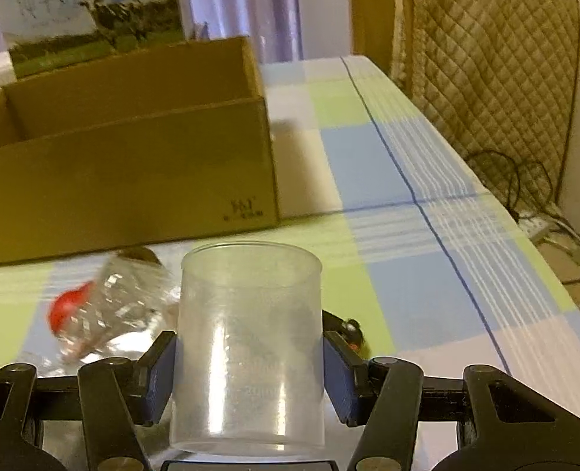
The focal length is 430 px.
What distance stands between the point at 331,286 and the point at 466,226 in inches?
5.91

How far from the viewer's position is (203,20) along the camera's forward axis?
1448mm

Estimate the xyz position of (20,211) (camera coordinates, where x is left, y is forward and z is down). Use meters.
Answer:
(0.249, 0.353, -0.023)

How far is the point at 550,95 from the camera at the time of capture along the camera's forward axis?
0.777 meters

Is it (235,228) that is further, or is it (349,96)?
(349,96)

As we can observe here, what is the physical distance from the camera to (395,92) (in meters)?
0.644

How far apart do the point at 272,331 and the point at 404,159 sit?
1.353 feet

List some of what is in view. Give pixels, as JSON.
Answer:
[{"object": "clear plastic measuring cup", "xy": [249, 347]}]

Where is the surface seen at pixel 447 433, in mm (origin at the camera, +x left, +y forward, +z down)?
(-97, 235, 119)

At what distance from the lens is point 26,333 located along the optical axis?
32.1cm

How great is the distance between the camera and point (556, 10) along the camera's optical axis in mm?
681

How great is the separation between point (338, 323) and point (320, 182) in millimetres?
206

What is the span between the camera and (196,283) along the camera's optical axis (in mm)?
129

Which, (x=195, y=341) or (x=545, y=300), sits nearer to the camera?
(x=195, y=341)

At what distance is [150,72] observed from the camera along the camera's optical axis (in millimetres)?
493

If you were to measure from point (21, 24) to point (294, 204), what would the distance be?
47.6 cm

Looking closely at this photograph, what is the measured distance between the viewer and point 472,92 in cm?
76.2

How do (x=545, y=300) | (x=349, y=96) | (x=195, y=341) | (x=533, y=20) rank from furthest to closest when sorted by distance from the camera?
(x=533, y=20) → (x=349, y=96) → (x=545, y=300) → (x=195, y=341)
